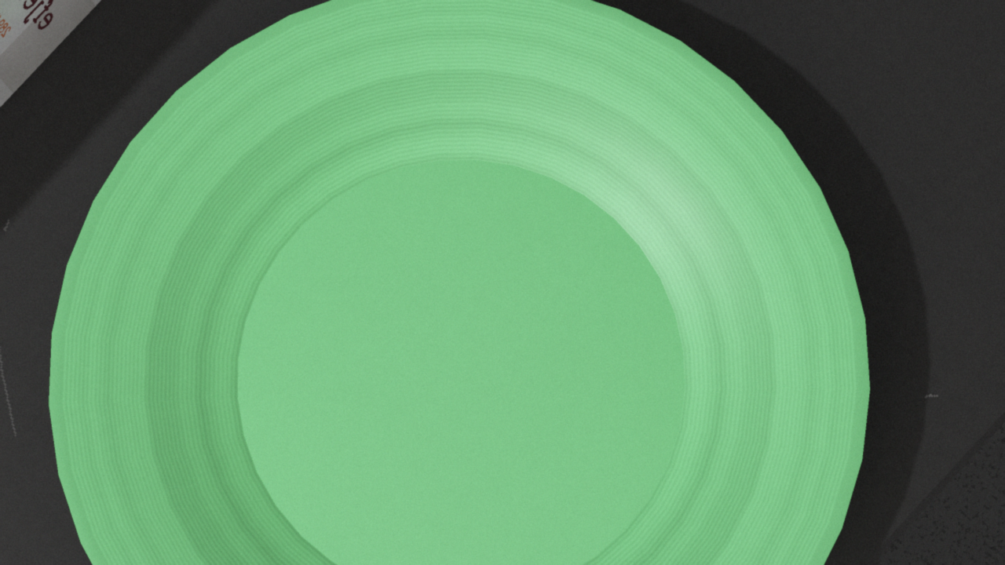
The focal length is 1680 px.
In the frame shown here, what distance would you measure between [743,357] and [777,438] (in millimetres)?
22

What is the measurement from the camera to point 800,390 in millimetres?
401

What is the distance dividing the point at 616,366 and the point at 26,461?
0.481 ft

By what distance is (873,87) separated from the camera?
434 millimetres

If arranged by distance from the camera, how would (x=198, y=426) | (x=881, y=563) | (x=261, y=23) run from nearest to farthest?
(x=198, y=426) < (x=261, y=23) < (x=881, y=563)

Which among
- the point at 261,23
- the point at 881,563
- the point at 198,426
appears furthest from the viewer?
the point at 881,563

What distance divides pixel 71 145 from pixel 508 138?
4.41 inches

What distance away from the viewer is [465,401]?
16.20 inches

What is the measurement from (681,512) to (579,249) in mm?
70

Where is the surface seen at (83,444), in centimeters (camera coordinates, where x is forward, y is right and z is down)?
(39.3, -9.8, 3.8)

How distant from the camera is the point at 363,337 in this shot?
415mm

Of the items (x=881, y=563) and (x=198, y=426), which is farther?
(x=881, y=563)

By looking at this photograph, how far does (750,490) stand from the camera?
398 millimetres

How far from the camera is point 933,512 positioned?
1157 mm

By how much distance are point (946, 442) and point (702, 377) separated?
0.205ft

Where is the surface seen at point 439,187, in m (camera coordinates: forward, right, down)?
(0.424, -0.016, -0.024)

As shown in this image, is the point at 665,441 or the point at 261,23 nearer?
the point at 665,441

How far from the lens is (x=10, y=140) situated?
1.412 feet

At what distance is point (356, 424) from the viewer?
41.0cm

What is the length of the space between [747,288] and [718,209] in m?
0.021

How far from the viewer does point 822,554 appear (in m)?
0.386

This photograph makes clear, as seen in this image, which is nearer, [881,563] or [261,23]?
[261,23]

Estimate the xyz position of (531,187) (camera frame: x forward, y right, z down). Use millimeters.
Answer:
(424, 7, -24)
